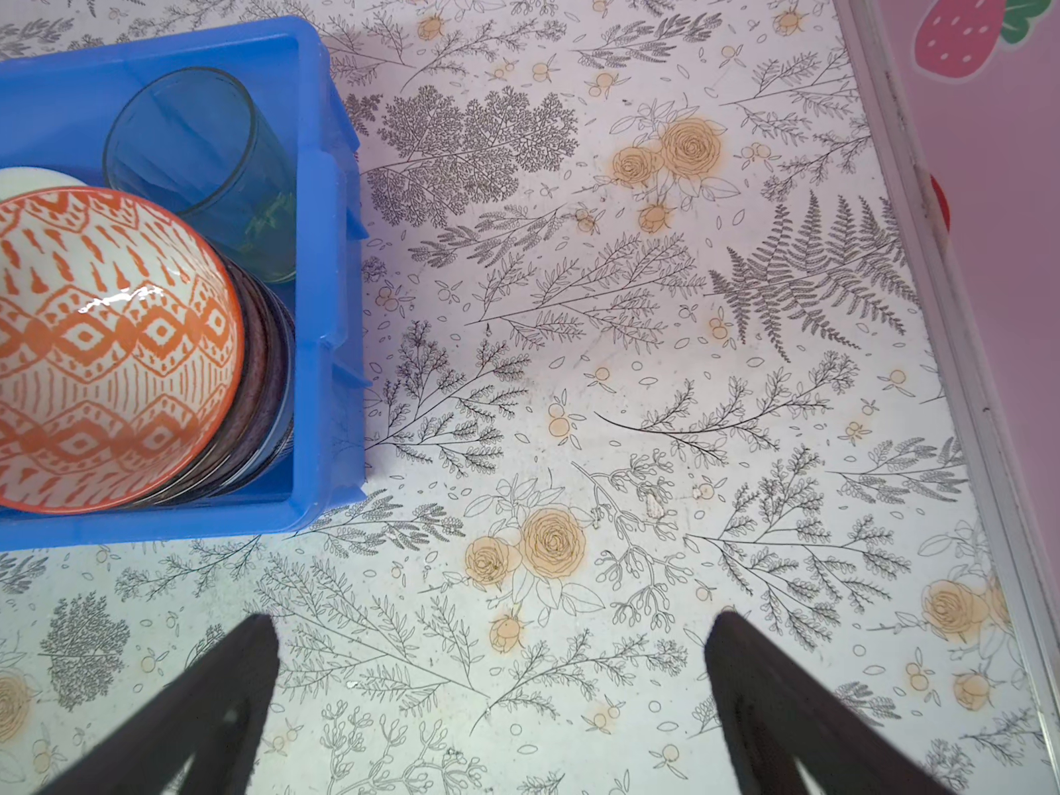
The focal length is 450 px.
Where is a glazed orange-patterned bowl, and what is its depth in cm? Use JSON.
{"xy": [69, 329], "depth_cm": 20.5}
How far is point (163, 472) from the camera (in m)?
0.171
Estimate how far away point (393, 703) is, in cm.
26.3
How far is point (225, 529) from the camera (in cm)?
19.0
